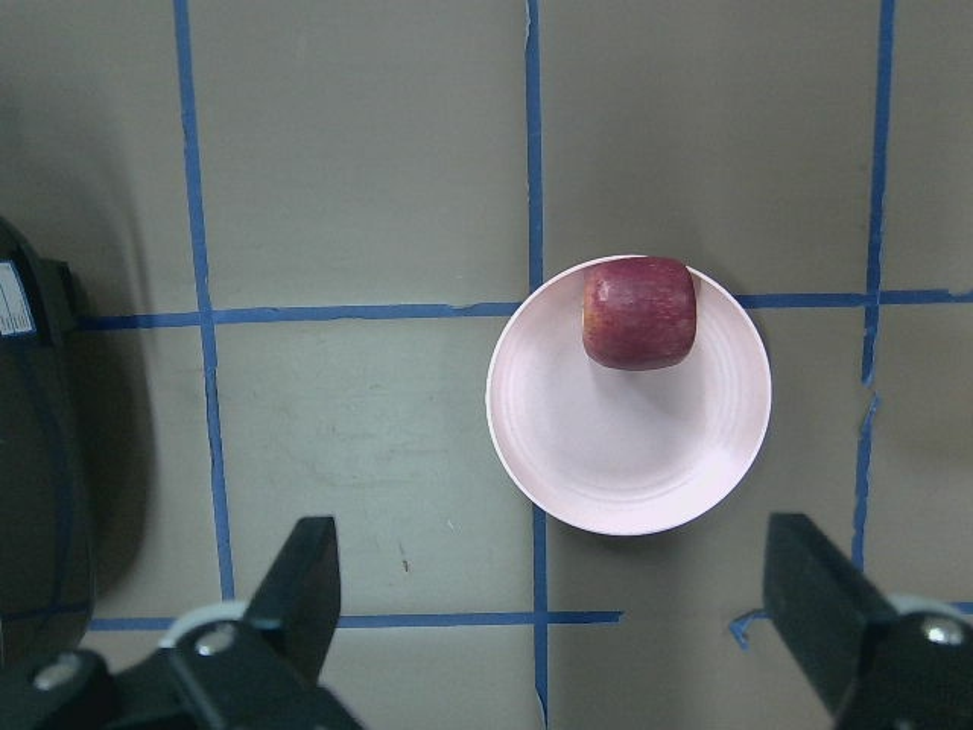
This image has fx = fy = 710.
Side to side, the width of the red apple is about 6.9 cm.
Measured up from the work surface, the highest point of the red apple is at 8.1 cm.
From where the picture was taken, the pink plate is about 51.9 cm away.
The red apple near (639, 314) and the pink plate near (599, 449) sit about 12.7 cm from each other.
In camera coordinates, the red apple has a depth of 43.4 cm.
